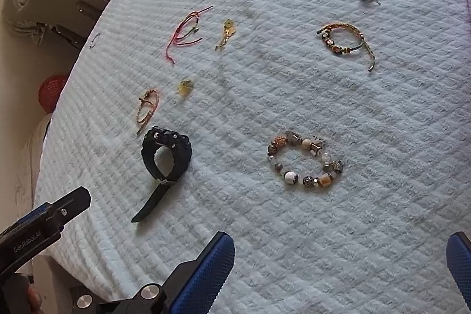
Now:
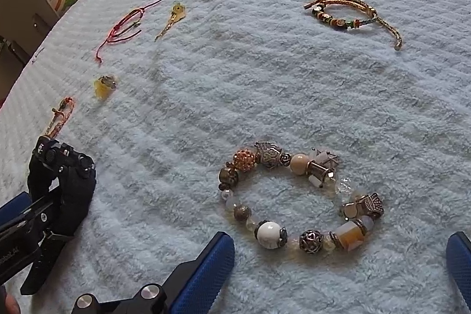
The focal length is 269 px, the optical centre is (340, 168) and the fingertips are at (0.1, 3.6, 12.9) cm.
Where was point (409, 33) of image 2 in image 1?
[383, 54]
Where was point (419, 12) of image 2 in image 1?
[398, 32]
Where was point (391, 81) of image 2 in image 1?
[360, 96]
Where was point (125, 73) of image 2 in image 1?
[198, 76]
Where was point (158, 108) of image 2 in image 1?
[229, 107]
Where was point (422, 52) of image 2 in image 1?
[388, 71]
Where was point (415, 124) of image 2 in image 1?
[367, 124]
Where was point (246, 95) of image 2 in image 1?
[280, 102]
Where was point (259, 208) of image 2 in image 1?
[286, 165]
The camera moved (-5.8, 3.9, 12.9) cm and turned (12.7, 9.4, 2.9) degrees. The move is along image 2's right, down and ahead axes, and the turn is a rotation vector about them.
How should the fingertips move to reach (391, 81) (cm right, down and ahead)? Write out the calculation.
In image 1: (360, 96)
Lens distortion: small
Without the rotation = (360, 96) rotated by (-12.7, -9.4, -2.9) degrees = (314, 158)
Parallax in x = 314 − 391 = -77 px
Pixels from centre = 314 − 340 = -26 px
Depth = (focal length × move right − pixels from centre × move ahead) ÷ parallax = (269 × (-5.8) − (-26) × 12.9) ÷ (-77) = (-1560.2 − (-335.4)) ÷ (-77) = -1224.8 ÷ (-77) = 15.9 cm
Right of the camera ≈ 3.1 cm
Down from the camera ≈ -5.4 cm
Offset = (right, down, depth) − fingertips = (3.1, -5.4, 15.9) − (0.1, 3.6, 12.9) = (3.0, -9.0, 3.0) cm
Is that point where the fingertips would close? no
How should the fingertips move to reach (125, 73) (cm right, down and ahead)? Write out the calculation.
In image 1: (198, 76)
Lens distortion: too large to triangulate
Estimated depth ≈ 17.3 cm
Right of the camera ≈ -19.6 cm
Down from the camera ≈ -8.6 cm
Offset = (right, down, depth) − fingertips = (-19.6, -8.6, 17.3) − (0.1, 3.6, 12.9) = (-19.7, -12.2, 4.4) cm
Is that point where the fingertips would close? no
